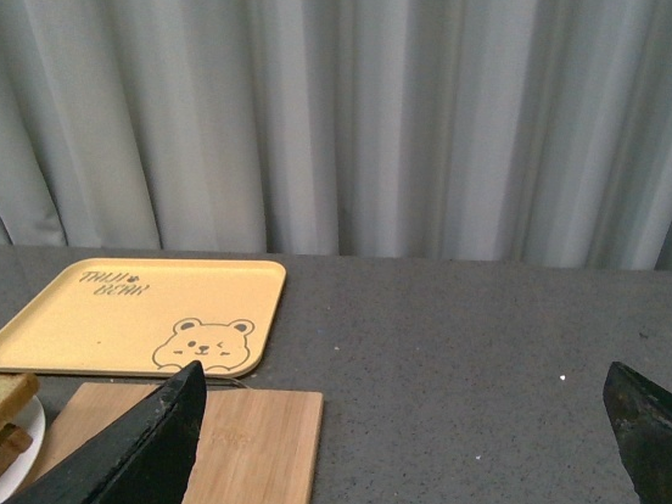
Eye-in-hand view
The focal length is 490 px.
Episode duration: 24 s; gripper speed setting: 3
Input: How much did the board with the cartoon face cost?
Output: I can't tell its price from the photo.
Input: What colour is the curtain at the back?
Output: The curtain is grey.
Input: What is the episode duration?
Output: The episode duration is 24 s.
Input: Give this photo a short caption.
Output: Boards and bread on a dark tabletop
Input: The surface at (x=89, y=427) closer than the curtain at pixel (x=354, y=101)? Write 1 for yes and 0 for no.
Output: 1
